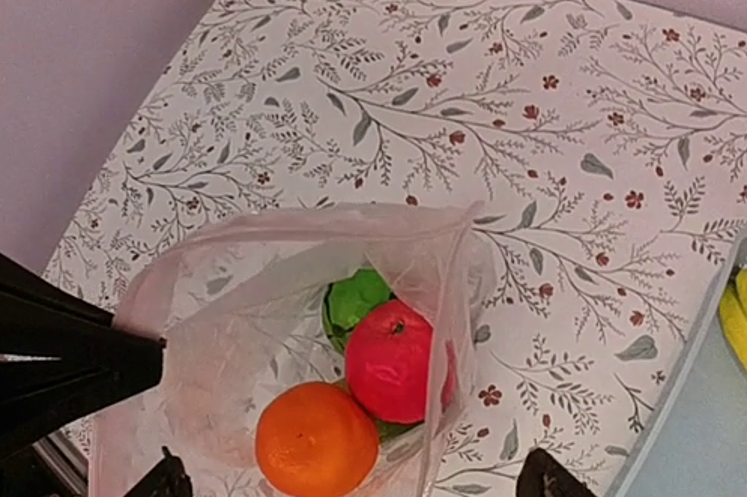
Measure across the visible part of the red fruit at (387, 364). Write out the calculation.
Actual size ≈ 7.5 cm
Edge pixels: (382, 420), (393, 300)
Size in pixels = sqrt((393 - 382)^2 + (420 - 300)^2) = 121 px
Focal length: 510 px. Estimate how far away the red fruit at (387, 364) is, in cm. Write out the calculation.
Depth = focal length * actual size / size in pixels = 510 * 7.5 / 121 = 31.6 cm
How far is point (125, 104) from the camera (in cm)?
69.5
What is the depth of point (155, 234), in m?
0.554
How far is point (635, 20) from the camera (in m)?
0.443
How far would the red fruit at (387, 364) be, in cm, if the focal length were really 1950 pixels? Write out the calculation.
Depth = focal length * actual size / size in pixels = 1950 * 7.5 / 121 = 120.9 cm
